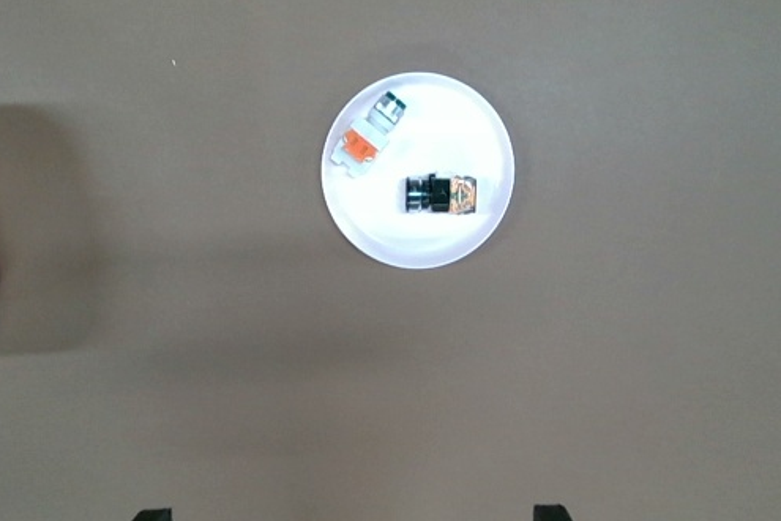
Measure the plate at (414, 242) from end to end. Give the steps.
Real size ≈ 18.5 cm
Opposite edges: (417, 73), (417, 269)
Size in pixels = 269 - 73 = 196 px
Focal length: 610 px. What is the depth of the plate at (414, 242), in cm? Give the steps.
Distance from the camera = focal length * real size / size in pixels = 610 * 18.5 / 196 = 57.6 cm
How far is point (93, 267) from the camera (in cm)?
63.6
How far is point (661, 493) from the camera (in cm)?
65.6
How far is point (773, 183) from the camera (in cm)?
58.3
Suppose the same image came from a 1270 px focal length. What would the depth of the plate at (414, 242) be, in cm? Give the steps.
Distance from the camera = focal length * real size / size in pixels = 1270 * 18.5 / 196 = 119.9 cm
